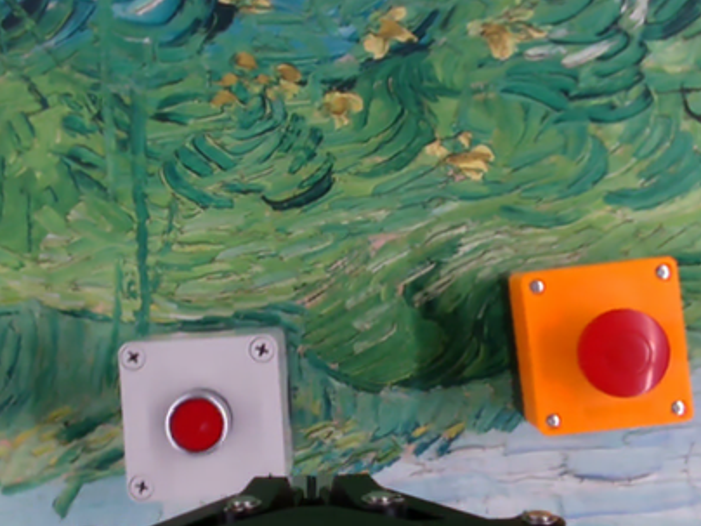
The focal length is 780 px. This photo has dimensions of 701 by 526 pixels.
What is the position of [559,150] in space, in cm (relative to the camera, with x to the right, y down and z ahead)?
(11.5, -6.2, 44.1)

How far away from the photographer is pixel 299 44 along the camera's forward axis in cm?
44.2

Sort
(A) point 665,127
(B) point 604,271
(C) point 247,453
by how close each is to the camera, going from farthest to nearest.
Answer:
1. (A) point 665,127
2. (B) point 604,271
3. (C) point 247,453

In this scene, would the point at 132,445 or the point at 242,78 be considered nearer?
the point at 132,445

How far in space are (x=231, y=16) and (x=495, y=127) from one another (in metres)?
0.16

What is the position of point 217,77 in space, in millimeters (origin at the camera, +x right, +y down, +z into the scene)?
(-75, -104, 442)

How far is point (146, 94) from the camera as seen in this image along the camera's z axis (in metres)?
0.44

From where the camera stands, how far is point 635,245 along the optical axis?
0.44 meters

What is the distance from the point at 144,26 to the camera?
0.44 meters

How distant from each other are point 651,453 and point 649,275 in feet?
0.39

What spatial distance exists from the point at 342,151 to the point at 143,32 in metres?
0.13

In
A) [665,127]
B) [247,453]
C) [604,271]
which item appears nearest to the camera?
[247,453]

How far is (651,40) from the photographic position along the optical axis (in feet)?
1.45

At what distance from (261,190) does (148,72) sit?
0.09m

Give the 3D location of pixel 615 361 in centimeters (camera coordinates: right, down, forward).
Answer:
(11.8, 4.4, 35.5)

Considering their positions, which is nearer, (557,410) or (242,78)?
(557,410)

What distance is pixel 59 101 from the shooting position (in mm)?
442

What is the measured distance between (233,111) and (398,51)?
3.86 inches

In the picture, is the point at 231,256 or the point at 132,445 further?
the point at 231,256

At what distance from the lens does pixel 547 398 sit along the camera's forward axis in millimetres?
377

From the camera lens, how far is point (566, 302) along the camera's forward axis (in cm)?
37.8

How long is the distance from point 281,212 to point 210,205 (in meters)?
0.04

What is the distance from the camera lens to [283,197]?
44.2 cm
